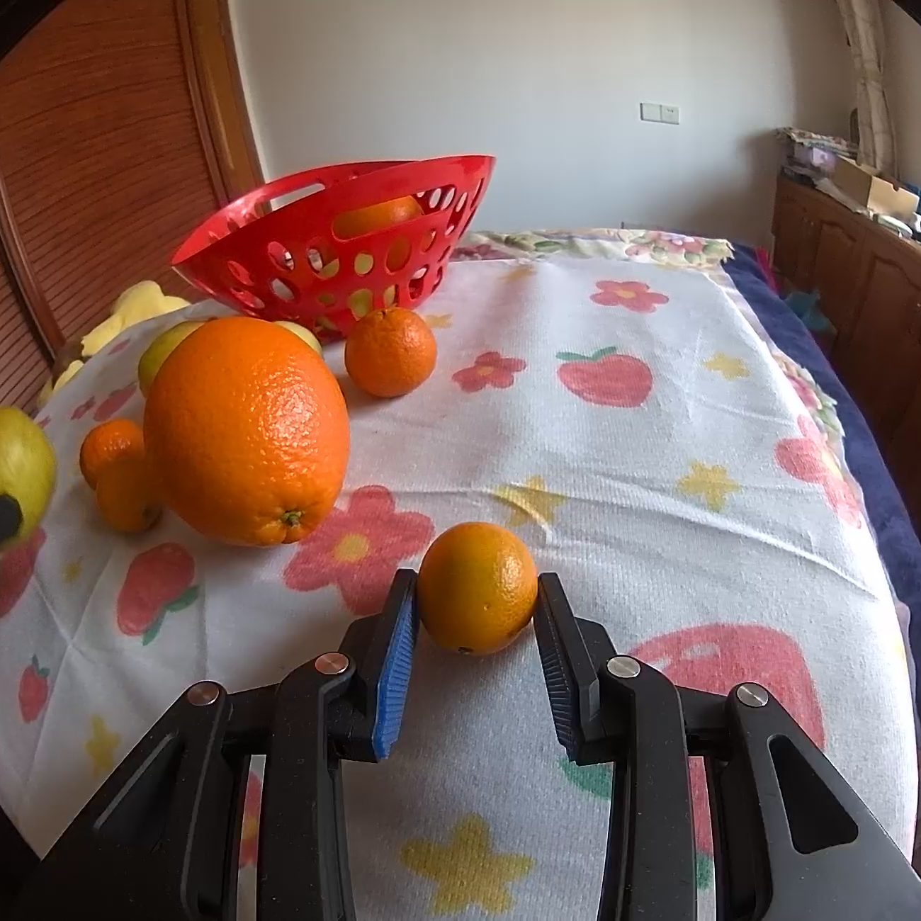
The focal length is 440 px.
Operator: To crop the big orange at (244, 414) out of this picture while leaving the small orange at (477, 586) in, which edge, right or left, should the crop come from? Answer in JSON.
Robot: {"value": "left"}
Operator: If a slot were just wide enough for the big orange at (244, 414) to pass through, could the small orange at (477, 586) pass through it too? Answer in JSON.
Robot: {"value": "yes"}
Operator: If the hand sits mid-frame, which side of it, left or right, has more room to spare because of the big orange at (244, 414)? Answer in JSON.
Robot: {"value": "right"}
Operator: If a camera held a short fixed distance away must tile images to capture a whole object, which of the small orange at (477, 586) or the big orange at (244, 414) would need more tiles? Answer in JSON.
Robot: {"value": "the big orange"}
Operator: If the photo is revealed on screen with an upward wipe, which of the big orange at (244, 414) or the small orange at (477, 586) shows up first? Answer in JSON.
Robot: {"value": "the small orange"}
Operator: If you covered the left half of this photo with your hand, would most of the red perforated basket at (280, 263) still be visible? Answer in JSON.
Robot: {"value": "no"}
